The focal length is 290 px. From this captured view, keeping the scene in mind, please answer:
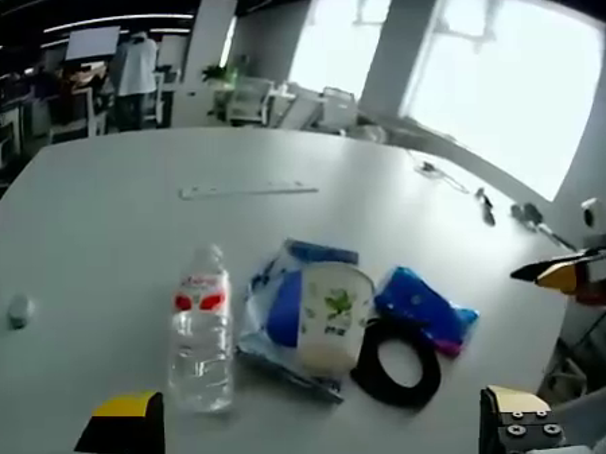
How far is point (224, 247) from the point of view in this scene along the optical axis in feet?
1.245

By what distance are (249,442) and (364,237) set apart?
382 millimetres

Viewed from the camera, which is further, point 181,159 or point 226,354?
point 181,159

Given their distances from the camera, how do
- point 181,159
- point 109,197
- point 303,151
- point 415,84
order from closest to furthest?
point 109,197, point 181,159, point 303,151, point 415,84

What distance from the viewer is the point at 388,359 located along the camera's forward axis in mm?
268

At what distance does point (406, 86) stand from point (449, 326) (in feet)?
9.470

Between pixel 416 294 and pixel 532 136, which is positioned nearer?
pixel 416 294

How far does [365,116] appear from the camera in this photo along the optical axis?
2.696 meters

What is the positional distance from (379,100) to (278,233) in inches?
115.30

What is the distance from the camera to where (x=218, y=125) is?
311.7 cm

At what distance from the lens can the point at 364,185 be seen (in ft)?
2.464

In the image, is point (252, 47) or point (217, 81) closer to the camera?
point (217, 81)

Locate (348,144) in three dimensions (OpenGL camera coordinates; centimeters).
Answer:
(19.3, 36.4, -121.1)

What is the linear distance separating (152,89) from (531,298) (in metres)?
3.029

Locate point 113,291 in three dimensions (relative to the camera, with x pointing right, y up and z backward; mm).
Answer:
(-213, -63, -263)

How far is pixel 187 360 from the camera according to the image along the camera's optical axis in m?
0.188

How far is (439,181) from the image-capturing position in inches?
43.36

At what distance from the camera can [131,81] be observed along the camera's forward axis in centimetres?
199.4

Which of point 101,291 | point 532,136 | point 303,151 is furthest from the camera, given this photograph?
point 532,136

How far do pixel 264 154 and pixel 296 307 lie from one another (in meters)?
0.591

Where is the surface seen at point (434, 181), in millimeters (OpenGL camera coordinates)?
(528, 201, -1072)

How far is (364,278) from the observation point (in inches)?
9.97

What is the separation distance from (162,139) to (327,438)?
2.882ft
